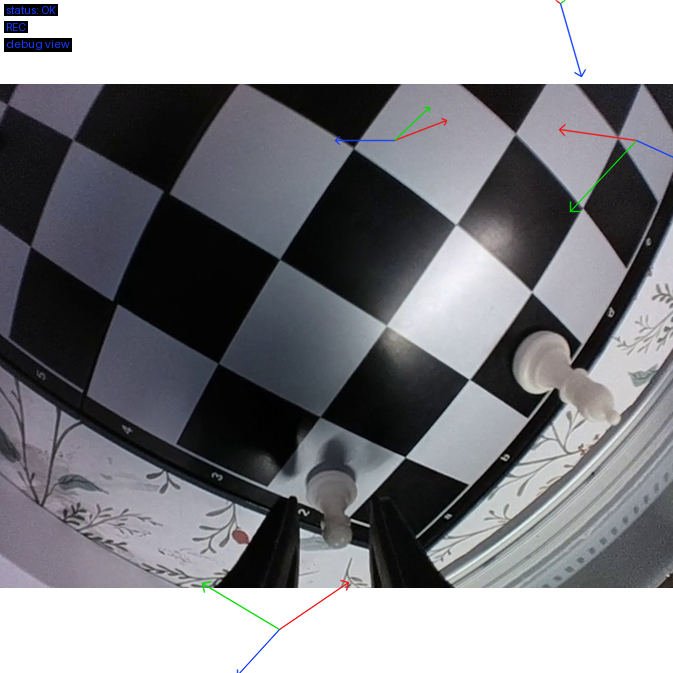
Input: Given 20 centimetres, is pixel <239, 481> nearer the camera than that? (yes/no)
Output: Yes
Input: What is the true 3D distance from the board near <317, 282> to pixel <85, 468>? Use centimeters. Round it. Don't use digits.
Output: Twelve centimetres
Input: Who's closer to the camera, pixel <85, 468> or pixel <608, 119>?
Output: Pixel <608, 119>
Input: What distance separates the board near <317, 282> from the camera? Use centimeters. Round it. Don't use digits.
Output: Nine centimetres
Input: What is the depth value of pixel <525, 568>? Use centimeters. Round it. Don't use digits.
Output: Seventeen centimetres
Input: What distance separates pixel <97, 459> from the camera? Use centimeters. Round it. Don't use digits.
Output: Eleven centimetres
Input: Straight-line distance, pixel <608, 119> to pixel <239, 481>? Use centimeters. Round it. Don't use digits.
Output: Seventeen centimetres
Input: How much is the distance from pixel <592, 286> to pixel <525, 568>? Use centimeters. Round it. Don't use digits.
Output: Nineteen centimetres
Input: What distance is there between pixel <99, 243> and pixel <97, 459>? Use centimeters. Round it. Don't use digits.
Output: Nine centimetres
